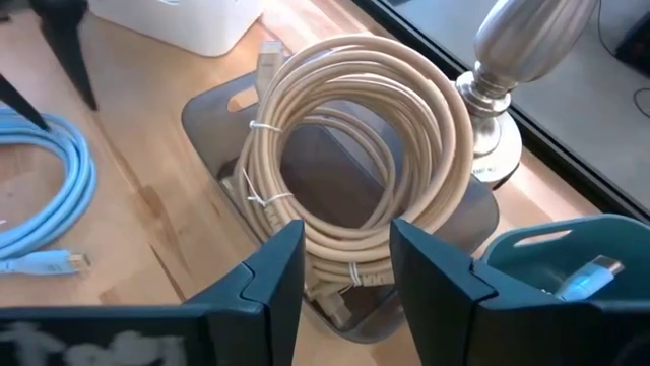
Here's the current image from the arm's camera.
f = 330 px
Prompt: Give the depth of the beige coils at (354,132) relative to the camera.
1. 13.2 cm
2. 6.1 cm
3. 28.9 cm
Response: 3. 28.9 cm

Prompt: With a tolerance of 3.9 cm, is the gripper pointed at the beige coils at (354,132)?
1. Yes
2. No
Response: 1. Yes

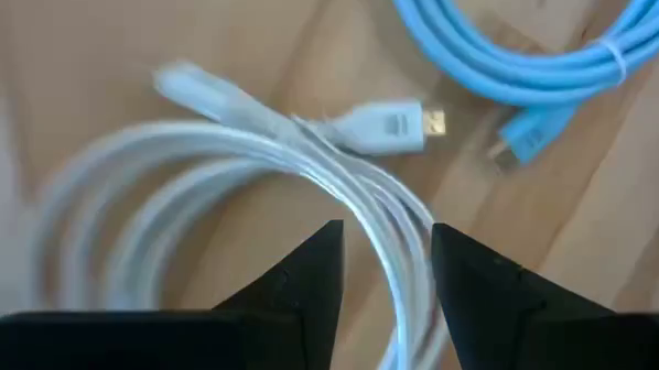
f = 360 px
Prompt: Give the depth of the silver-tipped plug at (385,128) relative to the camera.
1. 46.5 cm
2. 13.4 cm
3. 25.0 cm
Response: 2. 13.4 cm

